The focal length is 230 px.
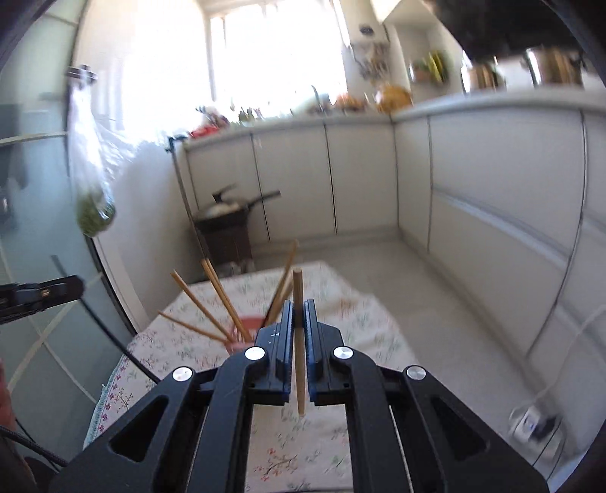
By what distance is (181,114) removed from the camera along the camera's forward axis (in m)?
1.087

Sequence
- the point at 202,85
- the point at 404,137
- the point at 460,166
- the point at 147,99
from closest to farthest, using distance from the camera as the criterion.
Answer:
the point at 460,166 → the point at 147,99 → the point at 404,137 → the point at 202,85

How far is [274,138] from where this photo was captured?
1155mm

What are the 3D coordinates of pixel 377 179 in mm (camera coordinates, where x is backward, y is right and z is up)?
(-1253, 455, 412)

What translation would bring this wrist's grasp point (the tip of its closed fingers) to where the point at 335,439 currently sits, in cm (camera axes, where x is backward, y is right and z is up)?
(-11.2, 4.9, -22.2)

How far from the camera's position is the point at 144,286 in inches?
28.93

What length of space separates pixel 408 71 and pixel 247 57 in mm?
1285

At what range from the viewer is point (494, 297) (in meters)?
0.558

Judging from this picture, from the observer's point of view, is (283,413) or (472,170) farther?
(472,170)

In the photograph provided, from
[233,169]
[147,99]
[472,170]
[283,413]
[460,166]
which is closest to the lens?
[283,413]

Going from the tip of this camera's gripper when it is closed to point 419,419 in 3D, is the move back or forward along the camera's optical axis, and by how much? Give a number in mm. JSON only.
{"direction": "back", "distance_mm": 82}

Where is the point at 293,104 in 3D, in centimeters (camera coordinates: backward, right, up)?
(-140.4, -3.9, 102.7)

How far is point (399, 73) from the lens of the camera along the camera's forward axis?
124.0cm

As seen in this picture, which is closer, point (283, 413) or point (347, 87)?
point (283, 413)

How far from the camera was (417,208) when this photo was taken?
42.14 inches

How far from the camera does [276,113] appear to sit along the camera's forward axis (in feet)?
5.218

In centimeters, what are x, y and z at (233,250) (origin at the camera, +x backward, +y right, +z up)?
(-112.5, -32.5, 0.5)

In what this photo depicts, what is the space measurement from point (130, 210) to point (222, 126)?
47.91 inches

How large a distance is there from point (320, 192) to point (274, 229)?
348 millimetres

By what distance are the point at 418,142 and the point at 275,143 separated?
0.740 m

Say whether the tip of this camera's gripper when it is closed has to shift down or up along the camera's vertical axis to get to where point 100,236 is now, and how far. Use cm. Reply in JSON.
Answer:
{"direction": "up", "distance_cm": 7.2}

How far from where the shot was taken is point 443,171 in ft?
2.549

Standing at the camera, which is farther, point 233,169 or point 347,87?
point 347,87

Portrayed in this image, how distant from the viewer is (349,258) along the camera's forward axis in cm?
127.7

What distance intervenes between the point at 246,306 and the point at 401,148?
1123mm

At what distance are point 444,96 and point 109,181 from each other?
187.5cm

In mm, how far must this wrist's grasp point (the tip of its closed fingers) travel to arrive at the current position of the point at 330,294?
429
